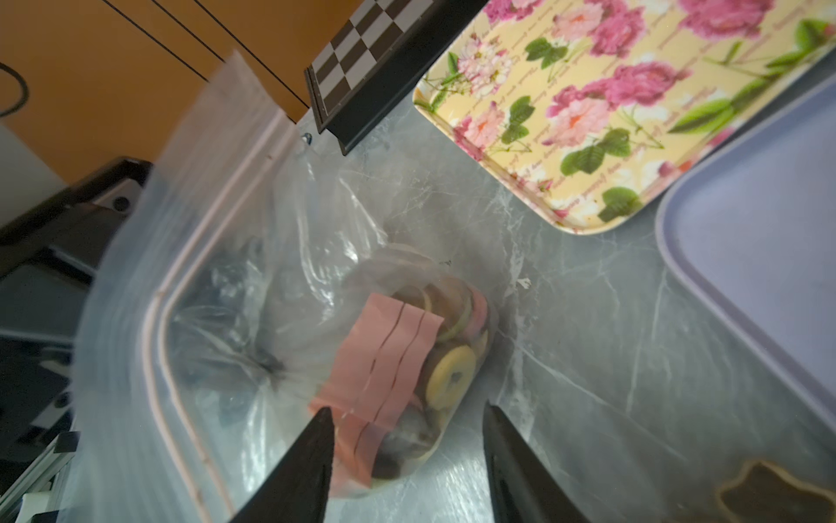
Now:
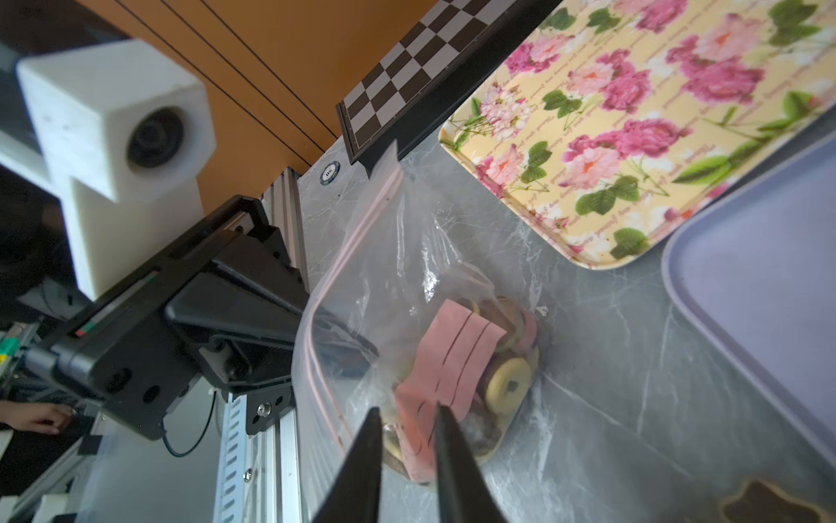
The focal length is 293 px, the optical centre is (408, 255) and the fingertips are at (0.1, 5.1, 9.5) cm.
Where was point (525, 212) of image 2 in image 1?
[506, 175]
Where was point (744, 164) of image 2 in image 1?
[750, 107]
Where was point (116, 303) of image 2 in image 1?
out of view
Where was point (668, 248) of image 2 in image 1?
[663, 207]
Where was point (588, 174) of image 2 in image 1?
[574, 129]
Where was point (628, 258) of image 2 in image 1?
[617, 220]
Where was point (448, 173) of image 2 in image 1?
[424, 138]
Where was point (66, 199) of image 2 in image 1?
out of view
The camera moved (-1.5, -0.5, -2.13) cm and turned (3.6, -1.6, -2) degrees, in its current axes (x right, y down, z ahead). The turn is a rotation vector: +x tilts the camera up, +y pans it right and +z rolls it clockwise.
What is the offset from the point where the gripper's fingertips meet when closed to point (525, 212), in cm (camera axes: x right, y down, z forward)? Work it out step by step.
Match in image 1: (506, 175)
Lens distortion: small, but non-square pixels can throw off triangulation
Depth by eye ~ 22.2 cm
Right of the camera ~ 8.9 cm
Down from the camera ~ -3.1 cm
From the fingertips = (right, down, depth) - fingertips = (8.9, -3.1, 22.2) - (0.1, 5.1, 9.5) = (8.8, -8.2, 12.7) cm
Between the fingers? no
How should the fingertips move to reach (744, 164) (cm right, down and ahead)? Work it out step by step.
Match in image 1: (750, 107)
Lens distortion: small, but non-square pixels can throw off triangulation
Depth by eye ~ 15.2 cm
Right of the camera ~ 17.5 cm
Down from the camera ~ -4.4 cm
From the fingertips = (right, down, depth) - fingertips = (17.5, -4.4, 15.2) - (0.1, 5.1, 9.5) = (17.4, -9.5, 5.7) cm
Between the fingers? no
